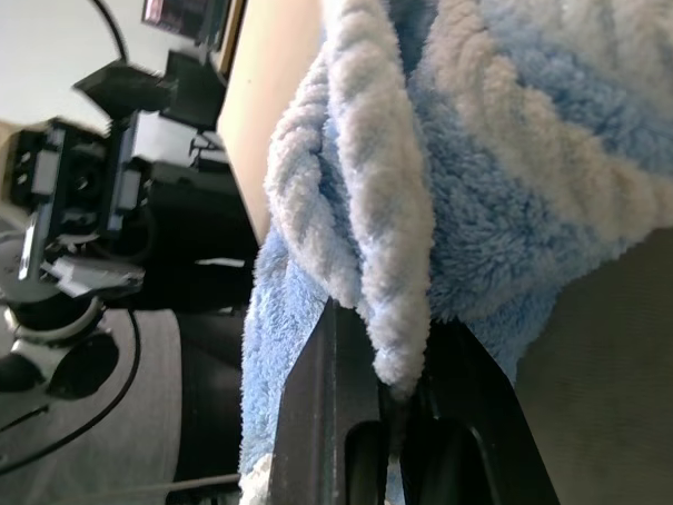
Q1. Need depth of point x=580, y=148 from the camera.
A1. 59 mm

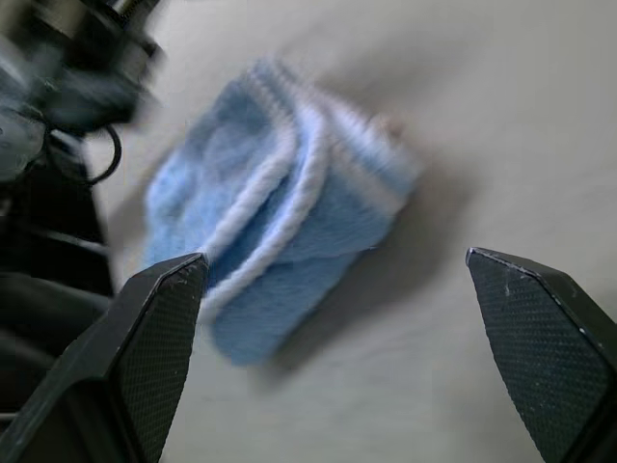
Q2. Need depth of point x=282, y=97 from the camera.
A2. 180 mm

